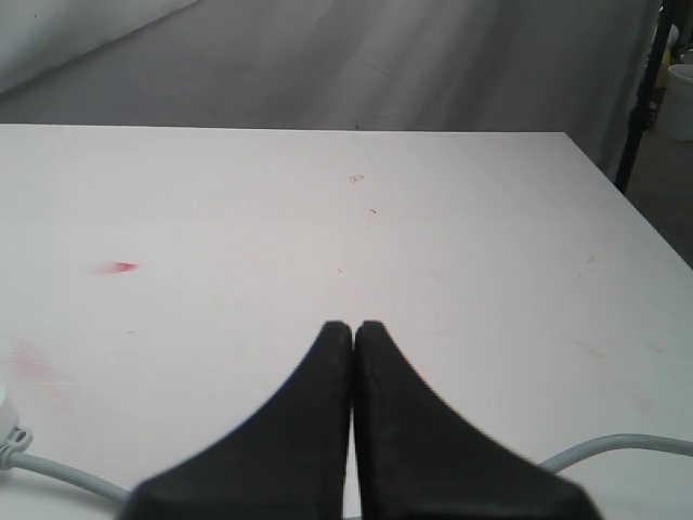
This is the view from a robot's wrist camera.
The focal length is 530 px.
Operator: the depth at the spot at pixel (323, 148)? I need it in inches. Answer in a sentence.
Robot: The camera sees the spot at pixel (323, 148) at a depth of 25 in.
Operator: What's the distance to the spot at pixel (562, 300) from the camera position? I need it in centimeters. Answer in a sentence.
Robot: From the viewpoint of this photo, the spot at pixel (562, 300) is 41 cm away.
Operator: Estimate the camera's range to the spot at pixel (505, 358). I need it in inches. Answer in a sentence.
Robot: Measured from the camera, the spot at pixel (505, 358) is 14 in away.
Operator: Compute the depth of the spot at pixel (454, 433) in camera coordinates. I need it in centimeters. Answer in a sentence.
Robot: The depth of the spot at pixel (454, 433) is 7 cm.
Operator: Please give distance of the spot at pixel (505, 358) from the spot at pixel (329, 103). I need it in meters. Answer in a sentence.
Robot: distance from the spot at pixel (505, 358) to the spot at pixel (329, 103) is roughly 0.69 m
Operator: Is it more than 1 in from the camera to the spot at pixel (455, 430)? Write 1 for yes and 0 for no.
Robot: 1
